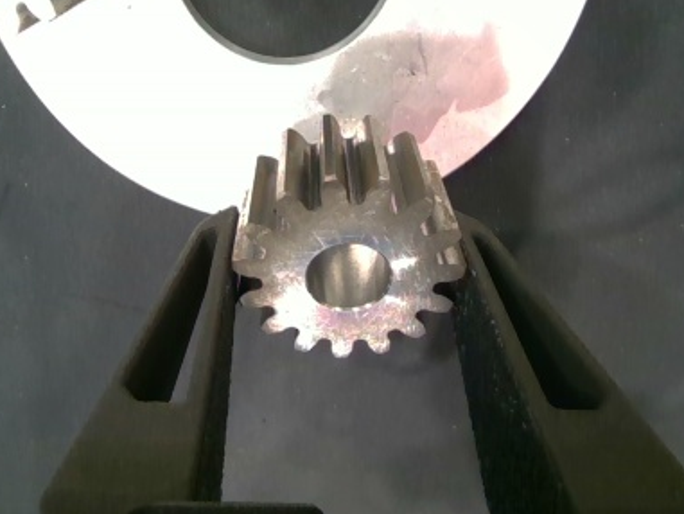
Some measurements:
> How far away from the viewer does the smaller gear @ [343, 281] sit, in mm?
It's roughly 112 millimeters from the lens.
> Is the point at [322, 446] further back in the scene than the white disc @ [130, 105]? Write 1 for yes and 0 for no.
1
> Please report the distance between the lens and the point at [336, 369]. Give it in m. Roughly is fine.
It's about 0.21 meters away.
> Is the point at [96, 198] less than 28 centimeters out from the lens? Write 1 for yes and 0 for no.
1
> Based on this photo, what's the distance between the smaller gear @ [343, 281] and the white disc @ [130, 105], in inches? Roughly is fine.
I'd say 3 inches.
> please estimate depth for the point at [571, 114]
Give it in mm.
Close to 161 millimeters.
